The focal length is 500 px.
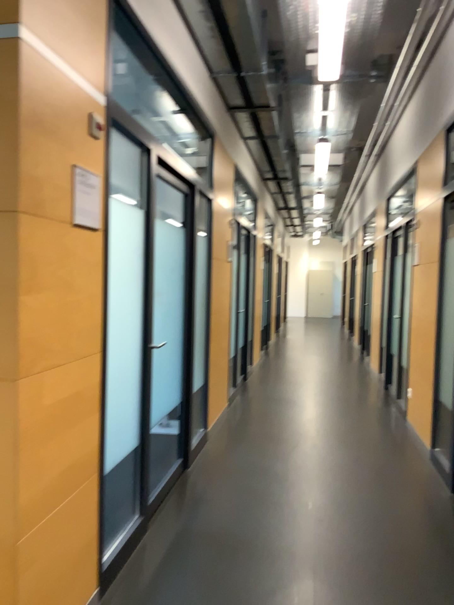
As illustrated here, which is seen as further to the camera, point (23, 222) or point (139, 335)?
point (139, 335)

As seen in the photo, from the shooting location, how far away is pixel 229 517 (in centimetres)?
294

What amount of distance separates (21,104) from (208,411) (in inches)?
134

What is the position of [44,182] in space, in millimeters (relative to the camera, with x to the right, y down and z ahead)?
(-589, -383, 1615)

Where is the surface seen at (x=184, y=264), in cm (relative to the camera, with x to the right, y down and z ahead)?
(-31, -25, 354)

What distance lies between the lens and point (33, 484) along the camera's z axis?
161 cm

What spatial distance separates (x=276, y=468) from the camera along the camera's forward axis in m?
3.71

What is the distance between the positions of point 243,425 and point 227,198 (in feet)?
7.21

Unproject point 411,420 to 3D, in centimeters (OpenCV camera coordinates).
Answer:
(167, 109, 457)

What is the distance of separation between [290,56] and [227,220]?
1.57 m

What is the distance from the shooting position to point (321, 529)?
2805mm

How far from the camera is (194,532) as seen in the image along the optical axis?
2.76 metres

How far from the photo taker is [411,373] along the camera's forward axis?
4.50 metres

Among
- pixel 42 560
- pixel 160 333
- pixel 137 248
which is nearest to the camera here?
pixel 42 560

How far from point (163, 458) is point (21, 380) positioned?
255 centimetres

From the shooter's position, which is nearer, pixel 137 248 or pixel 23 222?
pixel 23 222

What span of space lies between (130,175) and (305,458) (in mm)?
2584

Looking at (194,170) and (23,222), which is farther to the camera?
(194,170)

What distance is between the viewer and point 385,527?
285 cm

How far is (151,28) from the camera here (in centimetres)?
282

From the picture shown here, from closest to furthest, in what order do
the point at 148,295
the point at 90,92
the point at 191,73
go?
the point at 90,92 < the point at 148,295 < the point at 191,73

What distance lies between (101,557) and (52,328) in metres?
1.30

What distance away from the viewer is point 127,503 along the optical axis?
3078 mm
